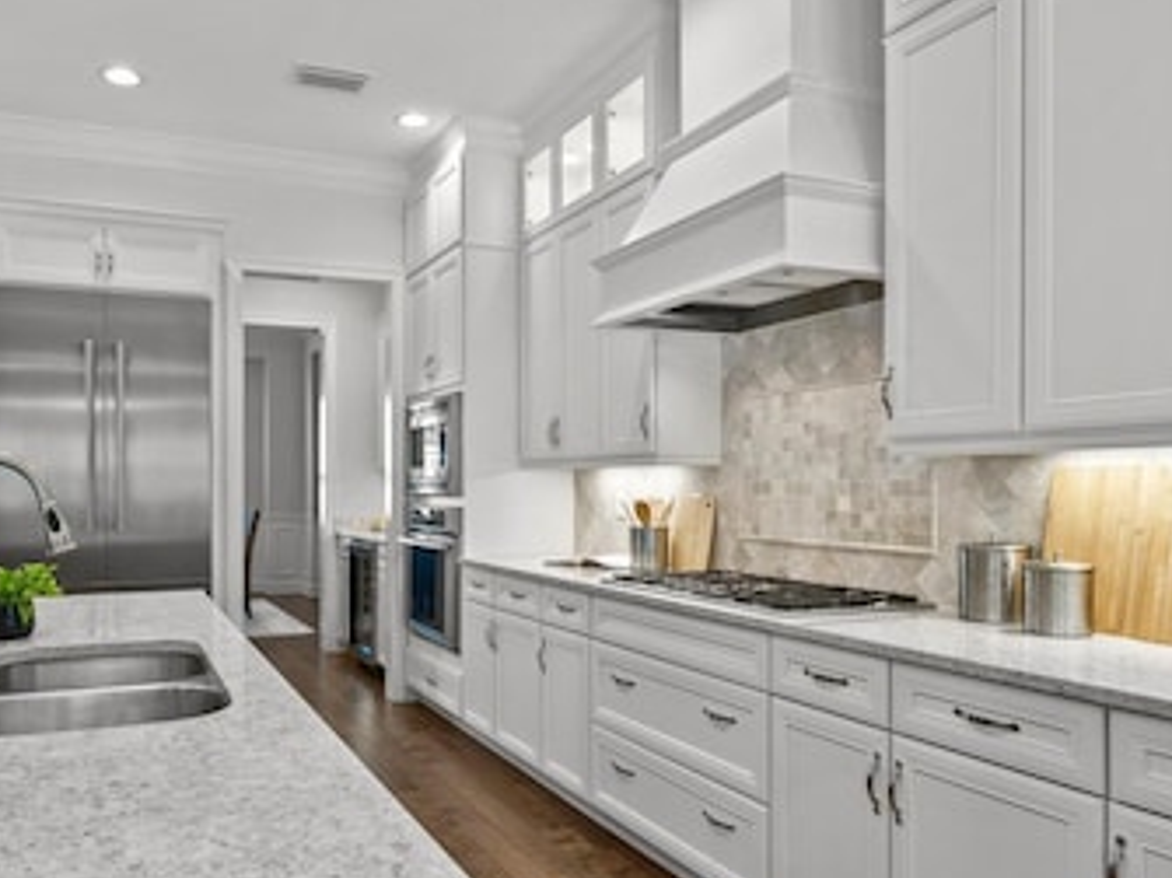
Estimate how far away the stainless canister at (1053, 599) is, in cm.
210.2
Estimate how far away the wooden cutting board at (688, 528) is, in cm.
375.6
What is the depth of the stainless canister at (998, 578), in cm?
232.4
